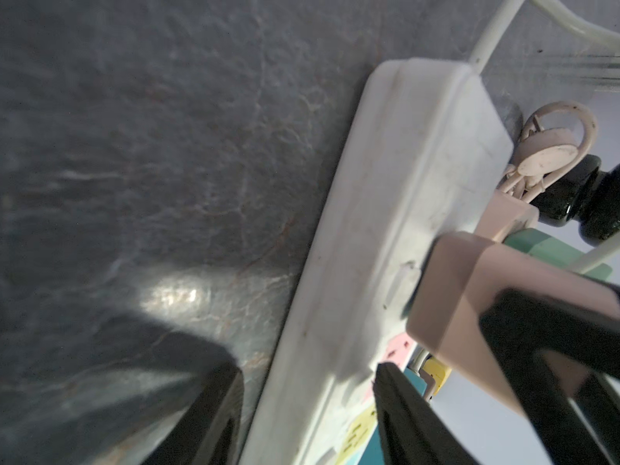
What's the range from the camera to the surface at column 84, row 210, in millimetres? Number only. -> 48
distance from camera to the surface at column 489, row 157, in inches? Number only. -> 3.6
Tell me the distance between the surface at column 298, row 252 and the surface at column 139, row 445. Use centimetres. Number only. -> 7.4
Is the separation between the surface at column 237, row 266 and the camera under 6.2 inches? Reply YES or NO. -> YES.
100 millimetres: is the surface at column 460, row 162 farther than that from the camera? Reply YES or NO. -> NO.
